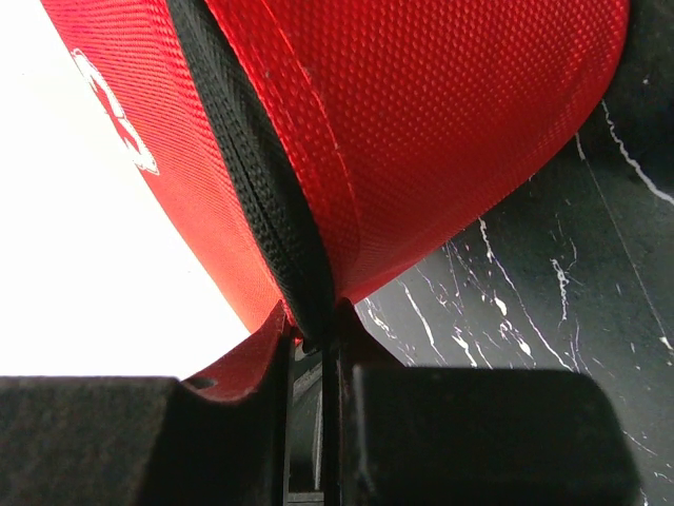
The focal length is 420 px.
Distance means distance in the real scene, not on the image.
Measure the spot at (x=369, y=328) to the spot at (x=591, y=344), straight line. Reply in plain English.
distance from the spot at (x=369, y=328) to the spot at (x=591, y=344) is roughly 26.3 cm
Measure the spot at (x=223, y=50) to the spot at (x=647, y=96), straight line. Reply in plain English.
distance from the spot at (x=223, y=50) to the spot at (x=647, y=96) is roughly 9.3 cm
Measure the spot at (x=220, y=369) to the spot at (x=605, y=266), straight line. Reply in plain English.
distance from the spot at (x=220, y=369) to the spot at (x=605, y=266) is roughly 11.7 cm
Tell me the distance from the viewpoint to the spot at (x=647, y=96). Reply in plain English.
Seen from the camera, the spot at (x=647, y=96) lies at a depth of 9.3 cm.
